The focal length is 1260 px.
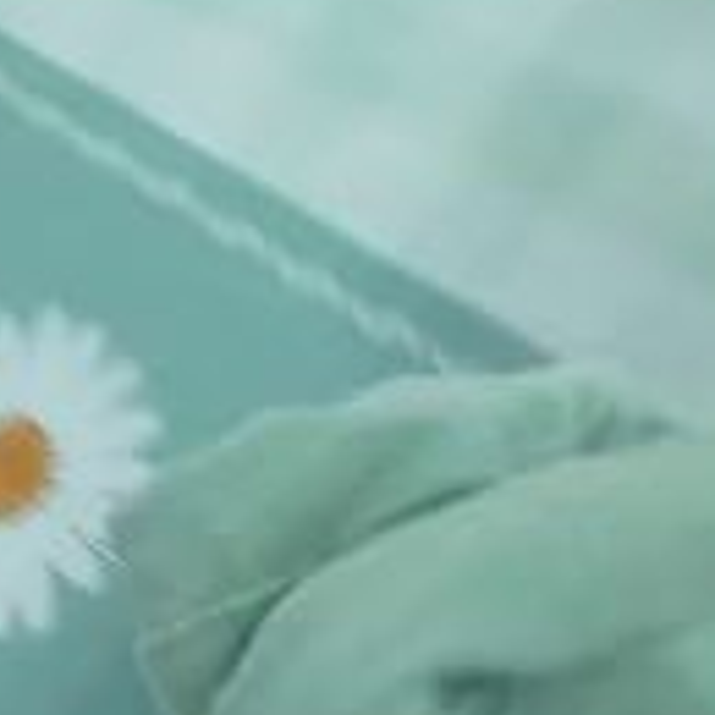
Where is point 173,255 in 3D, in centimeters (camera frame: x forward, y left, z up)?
(43.4, 6.3, 3.5)

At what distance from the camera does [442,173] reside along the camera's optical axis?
0.413m

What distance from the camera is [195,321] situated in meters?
0.417

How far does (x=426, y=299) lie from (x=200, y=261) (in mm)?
81

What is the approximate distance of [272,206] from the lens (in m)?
0.431

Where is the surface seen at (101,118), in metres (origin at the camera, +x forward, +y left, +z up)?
(0.470, 0.094, 0.087)

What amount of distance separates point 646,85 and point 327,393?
0.131m

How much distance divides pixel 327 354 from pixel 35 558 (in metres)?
0.114

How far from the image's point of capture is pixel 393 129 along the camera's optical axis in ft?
1.393

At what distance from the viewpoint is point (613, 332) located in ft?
1.230

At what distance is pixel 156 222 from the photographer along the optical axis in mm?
443

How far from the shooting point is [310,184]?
43.0cm

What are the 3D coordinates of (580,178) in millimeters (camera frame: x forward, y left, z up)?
(393, -66, 53)

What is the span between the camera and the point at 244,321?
41.3 cm

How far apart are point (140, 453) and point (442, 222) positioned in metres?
0.120

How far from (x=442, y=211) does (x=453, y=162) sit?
0.016 metres

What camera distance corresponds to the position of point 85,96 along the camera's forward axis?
476 mm

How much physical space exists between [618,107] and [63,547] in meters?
0.218
